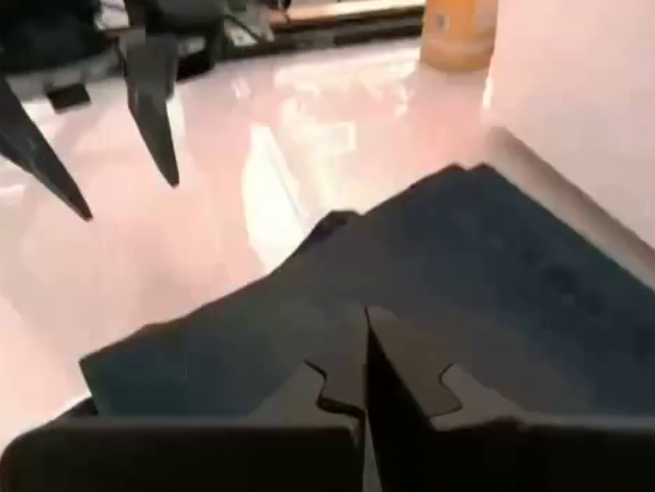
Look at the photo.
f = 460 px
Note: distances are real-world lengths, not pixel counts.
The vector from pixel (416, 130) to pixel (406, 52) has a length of 19.0cm.
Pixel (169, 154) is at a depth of 25.7cm.
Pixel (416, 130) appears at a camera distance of 45.3cm.
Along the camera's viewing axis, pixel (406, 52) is 58.7cm out.
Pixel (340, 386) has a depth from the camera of 6.6cm.
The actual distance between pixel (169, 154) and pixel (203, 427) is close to 24.6cm.
